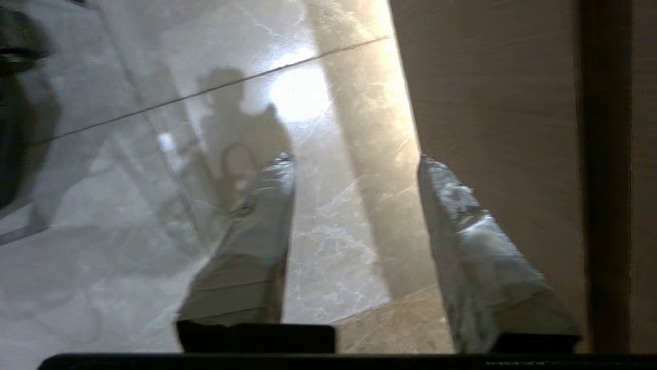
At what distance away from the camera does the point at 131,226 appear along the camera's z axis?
0.64m

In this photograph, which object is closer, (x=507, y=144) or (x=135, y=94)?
(x=507, y=144)

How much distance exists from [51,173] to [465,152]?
69.8 cm

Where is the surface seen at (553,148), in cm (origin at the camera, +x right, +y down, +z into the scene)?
(16.2, -2.7, 23.5)

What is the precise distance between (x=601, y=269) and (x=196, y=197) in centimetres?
62.4

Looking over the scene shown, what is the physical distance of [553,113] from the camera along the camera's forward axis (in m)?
0.23

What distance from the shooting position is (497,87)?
272mm

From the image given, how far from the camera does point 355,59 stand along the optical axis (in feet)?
2.10

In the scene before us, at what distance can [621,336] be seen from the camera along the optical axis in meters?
0.23

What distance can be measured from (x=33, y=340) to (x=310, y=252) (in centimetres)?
58.2

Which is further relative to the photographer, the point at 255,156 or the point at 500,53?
the point at 255,156

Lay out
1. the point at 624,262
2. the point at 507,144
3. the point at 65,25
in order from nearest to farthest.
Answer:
the point at 624,262 < the point at 507,144 < the point at 65,25

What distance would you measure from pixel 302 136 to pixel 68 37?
427 millimetres

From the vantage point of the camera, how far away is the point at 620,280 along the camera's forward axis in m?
0.22

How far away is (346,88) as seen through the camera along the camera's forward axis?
0.65 m

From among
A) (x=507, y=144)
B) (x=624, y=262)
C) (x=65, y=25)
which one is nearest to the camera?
(x=624, y=262)

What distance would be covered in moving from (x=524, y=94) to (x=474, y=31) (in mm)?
73

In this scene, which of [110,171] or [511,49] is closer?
[511,49]

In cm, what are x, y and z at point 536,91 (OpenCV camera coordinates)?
(14.8, -6.8, 23.4)

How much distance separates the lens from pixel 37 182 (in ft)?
1.95

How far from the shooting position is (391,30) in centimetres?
63.7

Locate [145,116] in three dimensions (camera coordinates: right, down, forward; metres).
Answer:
(-0.338, -0.127, 0.601)

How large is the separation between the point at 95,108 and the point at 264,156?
0.31m
